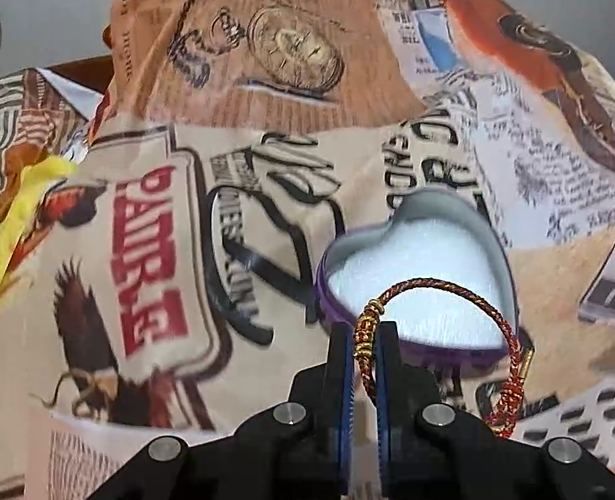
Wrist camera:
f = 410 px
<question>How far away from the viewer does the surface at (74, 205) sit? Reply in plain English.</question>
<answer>From the lens, the surface at (74, 205) is about 0.224m away.</answer>
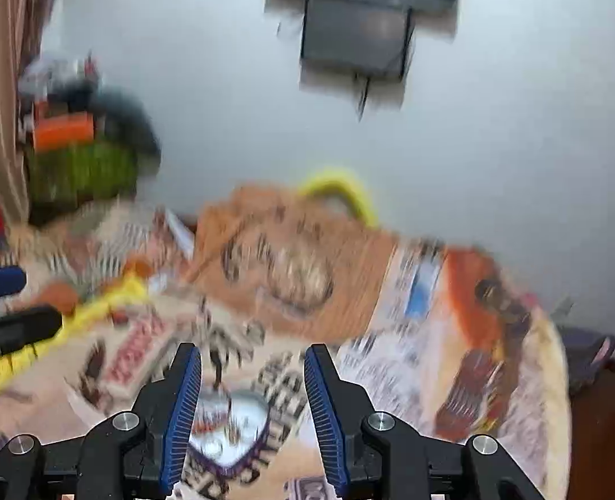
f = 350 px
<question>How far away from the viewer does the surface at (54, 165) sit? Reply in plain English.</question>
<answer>From the lens, the surface at (54, 165) is about 1.266m away.</answer>
